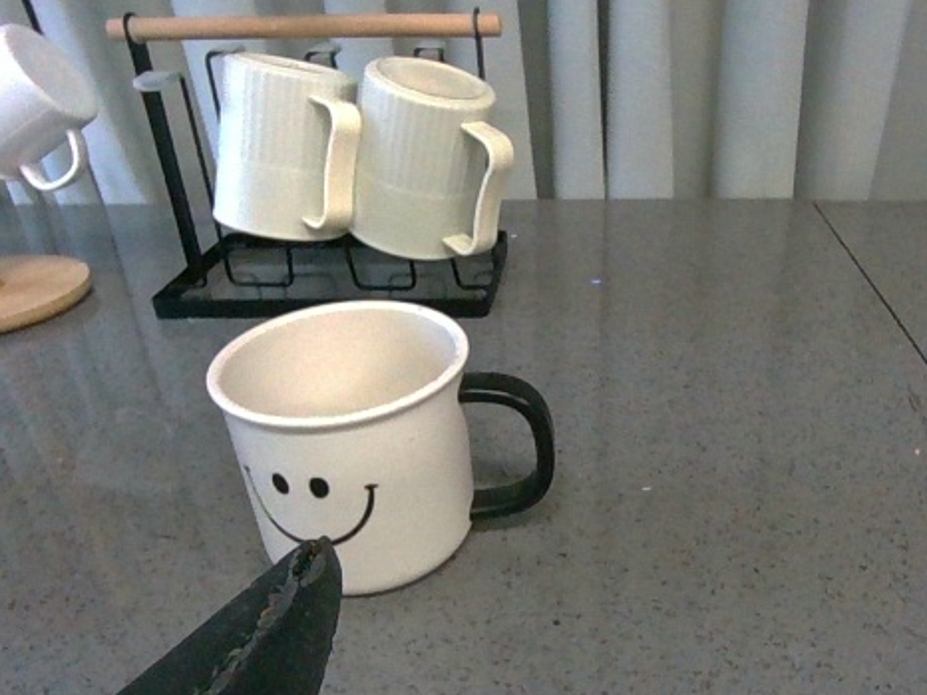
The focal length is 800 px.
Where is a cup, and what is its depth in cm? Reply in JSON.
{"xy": [339, 397], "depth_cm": 35.1}
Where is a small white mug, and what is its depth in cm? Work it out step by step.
Pixel: (432, 176)
Edge pixels: (426, 260), (441, 63)
Size in the image = √((441 − 426)² + (260 − 63)²) = 198 px
Physical size ≈ 11.9 cm
Distance = focal length × physical size ÷ size in the image = 800 × 11.9 ÷ 198 = 48.1 cm
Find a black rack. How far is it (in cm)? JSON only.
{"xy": [245, 275], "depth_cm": 59.4}
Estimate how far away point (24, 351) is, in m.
0.499
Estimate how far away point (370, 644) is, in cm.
29.1
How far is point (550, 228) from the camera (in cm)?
68.2
